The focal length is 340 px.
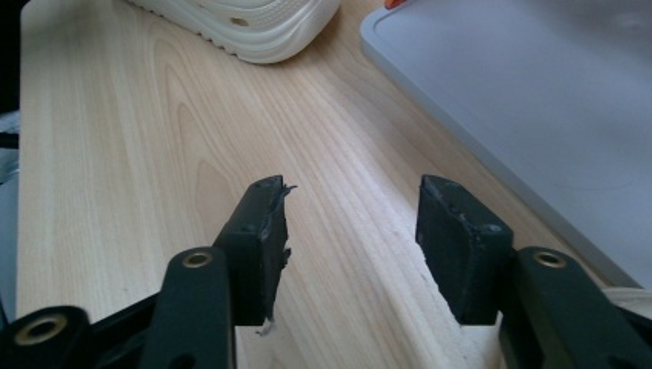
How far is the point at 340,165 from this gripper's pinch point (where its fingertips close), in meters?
0.088

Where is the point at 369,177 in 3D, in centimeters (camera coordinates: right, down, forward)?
(2.5, -0.4, 19.2)

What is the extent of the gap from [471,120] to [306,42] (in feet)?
0.420

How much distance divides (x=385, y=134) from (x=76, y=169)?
0.215 meters

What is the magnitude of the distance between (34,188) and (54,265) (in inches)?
2.72

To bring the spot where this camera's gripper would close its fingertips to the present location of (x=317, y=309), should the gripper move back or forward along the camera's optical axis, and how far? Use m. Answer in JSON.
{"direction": "forward", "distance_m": 0.050}

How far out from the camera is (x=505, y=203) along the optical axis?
6.78 inches

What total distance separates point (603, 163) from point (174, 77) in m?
0.284

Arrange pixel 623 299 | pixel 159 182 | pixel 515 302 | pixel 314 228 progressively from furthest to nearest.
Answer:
pixel 159 182
pixel 314 228
pixel 623 299
pixel 515 302

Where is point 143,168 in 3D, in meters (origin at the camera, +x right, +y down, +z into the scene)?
(-0.122, -0.011, 0.223)

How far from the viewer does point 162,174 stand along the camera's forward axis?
0.218m

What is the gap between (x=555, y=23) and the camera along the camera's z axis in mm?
214

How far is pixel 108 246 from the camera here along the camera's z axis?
0.199 meters

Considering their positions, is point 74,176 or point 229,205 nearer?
point 229,205

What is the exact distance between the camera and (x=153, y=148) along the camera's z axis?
0.230 metres

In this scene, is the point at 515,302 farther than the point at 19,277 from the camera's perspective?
No

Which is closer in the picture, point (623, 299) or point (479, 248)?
point (479, 248)

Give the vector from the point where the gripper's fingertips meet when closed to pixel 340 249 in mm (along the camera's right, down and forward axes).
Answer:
(-1, 28, 62)

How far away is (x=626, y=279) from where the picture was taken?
0.139 m

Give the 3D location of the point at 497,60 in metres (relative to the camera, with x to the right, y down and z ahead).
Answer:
(0.107, -0.077, 0.207)

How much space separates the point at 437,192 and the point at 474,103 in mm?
127

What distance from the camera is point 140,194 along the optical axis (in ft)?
0.700

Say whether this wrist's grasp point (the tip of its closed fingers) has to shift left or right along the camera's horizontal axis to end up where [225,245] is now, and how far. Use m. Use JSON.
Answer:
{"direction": "left", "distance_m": 0.030}

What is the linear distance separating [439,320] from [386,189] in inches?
2.79

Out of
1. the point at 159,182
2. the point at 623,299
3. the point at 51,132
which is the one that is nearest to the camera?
the point at 623,299

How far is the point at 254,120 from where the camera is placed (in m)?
0.227

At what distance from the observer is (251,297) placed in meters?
0.072
